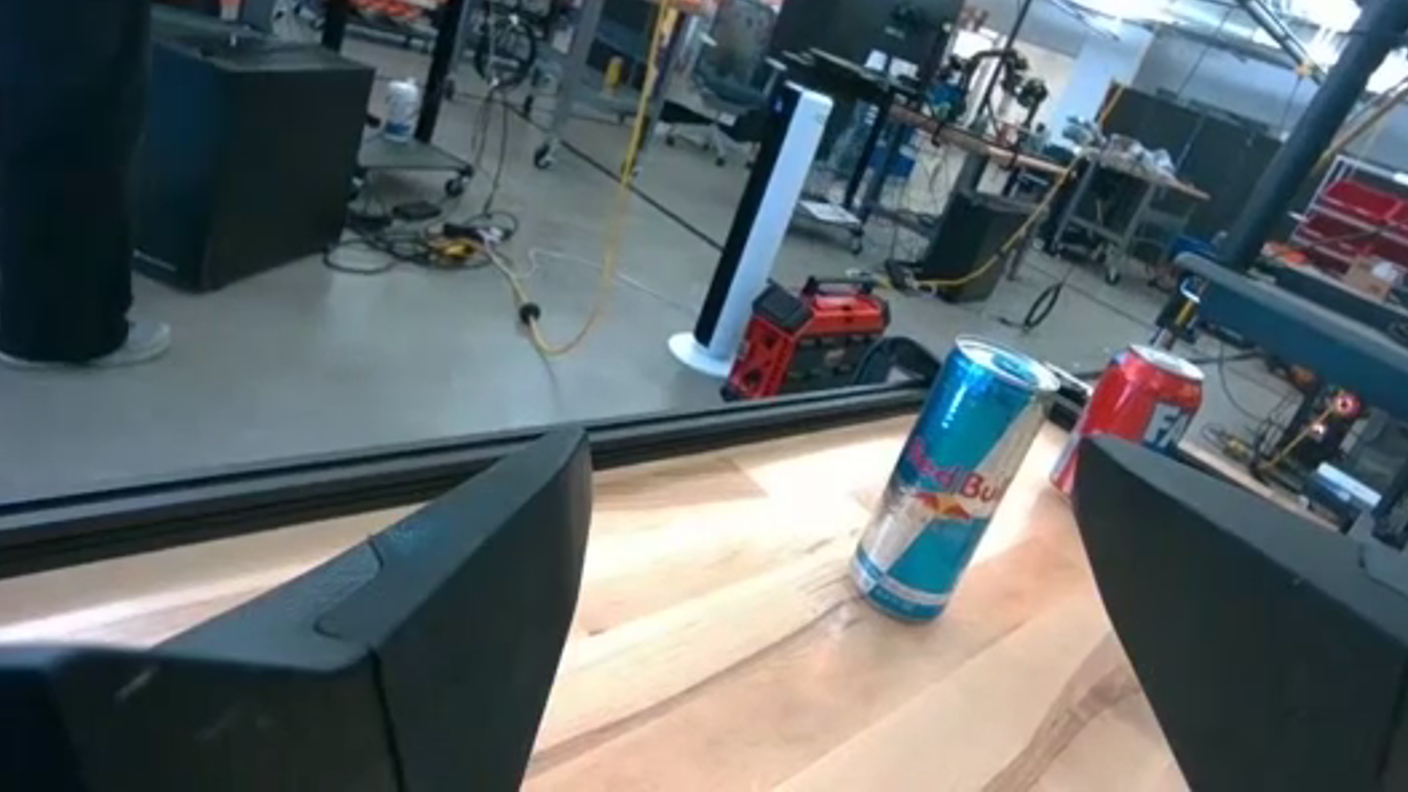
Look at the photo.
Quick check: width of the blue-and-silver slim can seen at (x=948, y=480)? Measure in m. About 0.049 m.
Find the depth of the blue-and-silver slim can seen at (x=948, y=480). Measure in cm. About 39.0 cm.
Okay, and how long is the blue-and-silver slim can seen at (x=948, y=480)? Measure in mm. About 138 mm.
